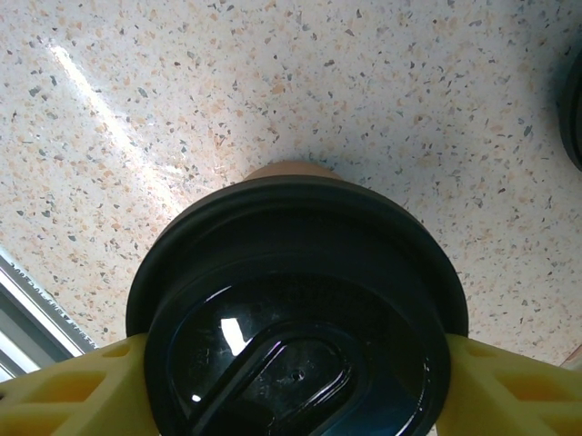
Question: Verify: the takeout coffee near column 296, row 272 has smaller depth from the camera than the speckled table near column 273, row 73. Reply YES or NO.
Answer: YES.

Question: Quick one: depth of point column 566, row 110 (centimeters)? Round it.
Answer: Depth: 15 cm.

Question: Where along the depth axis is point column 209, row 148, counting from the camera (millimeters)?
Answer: I'd estimate 164 mm.

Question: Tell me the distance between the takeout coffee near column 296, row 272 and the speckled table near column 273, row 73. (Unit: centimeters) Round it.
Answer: approx 11 cm

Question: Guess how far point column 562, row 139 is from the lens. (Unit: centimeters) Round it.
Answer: 15 cm from the camera.

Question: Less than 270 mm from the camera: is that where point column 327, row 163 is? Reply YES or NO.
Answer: YES.

